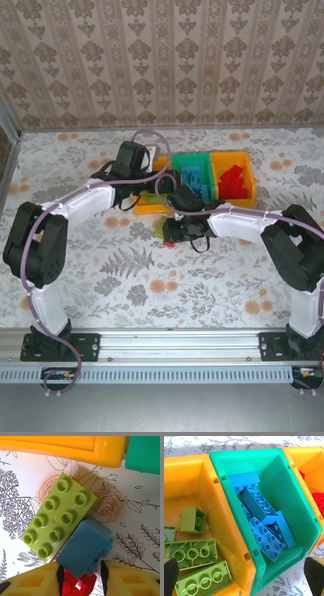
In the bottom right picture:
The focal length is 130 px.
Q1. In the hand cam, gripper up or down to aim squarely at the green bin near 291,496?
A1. up

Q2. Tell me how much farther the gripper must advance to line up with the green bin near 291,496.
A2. 12.6 cm

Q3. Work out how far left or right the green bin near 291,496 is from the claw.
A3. 8.0 cm to the right

